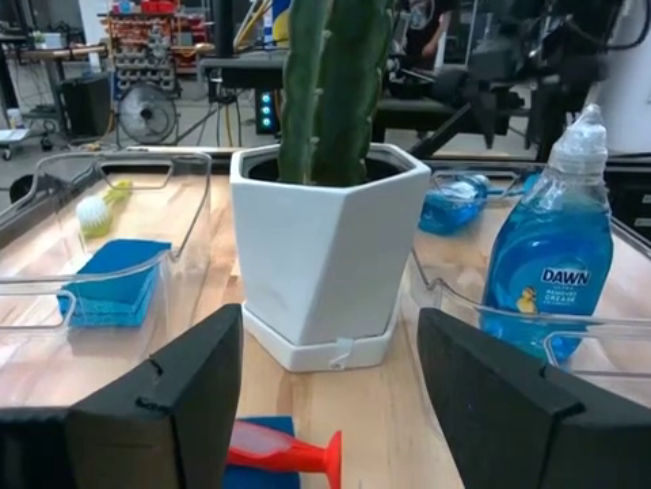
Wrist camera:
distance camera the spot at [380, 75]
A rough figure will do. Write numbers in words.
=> ten inches
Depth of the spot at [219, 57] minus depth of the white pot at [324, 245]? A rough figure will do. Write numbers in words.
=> twenty-nine inches
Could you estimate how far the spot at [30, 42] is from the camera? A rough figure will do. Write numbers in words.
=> one hundred fourteen inches
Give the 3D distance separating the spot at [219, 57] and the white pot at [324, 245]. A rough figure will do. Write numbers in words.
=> thirty-five inches
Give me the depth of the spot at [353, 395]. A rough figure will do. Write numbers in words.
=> twelve inches
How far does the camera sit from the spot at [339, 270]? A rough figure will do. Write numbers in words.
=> eleven inches
